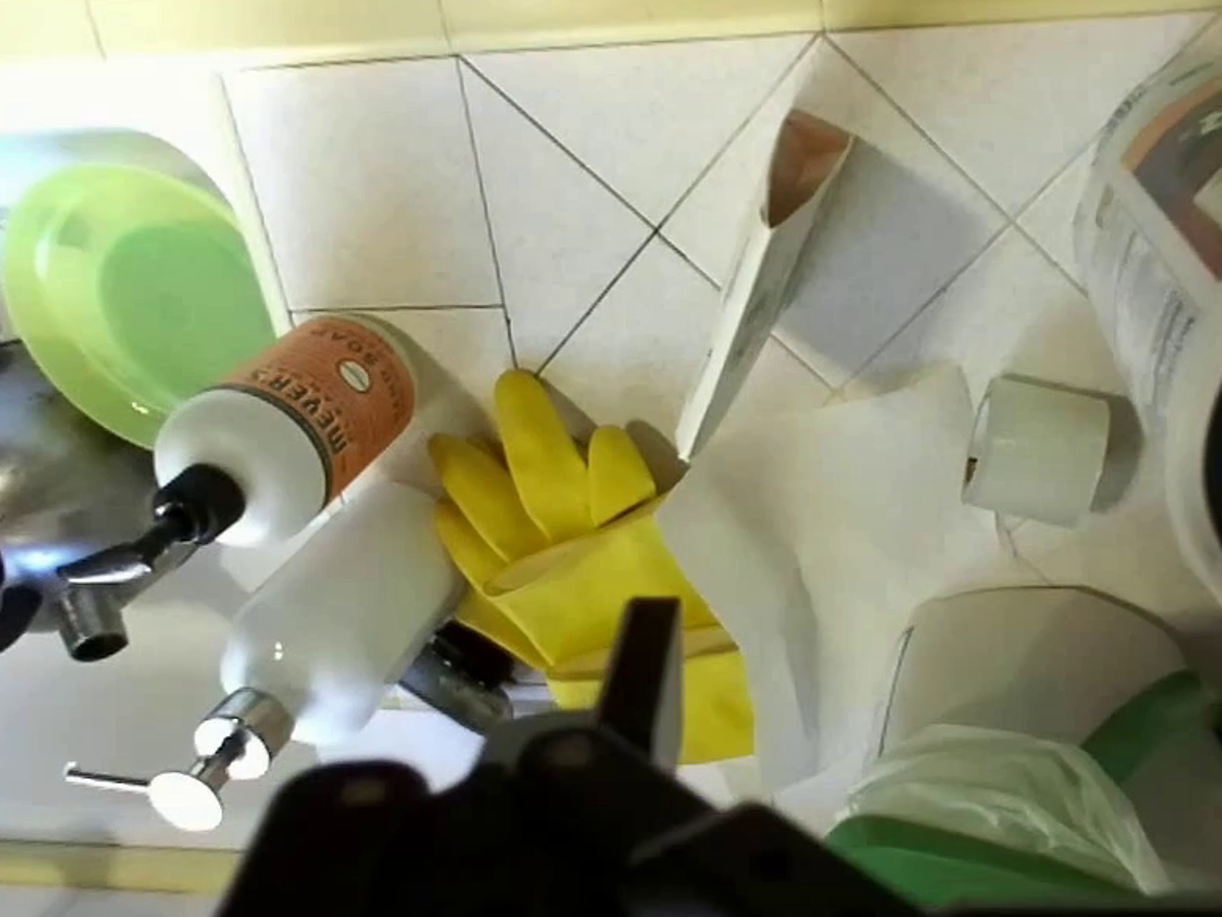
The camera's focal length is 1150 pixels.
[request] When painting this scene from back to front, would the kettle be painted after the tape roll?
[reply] no
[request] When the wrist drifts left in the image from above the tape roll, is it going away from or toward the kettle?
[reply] toward
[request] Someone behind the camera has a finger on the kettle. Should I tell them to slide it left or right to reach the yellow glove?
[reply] right
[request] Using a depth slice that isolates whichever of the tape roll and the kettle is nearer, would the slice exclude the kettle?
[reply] yes
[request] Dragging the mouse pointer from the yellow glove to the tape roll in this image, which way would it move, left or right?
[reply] right
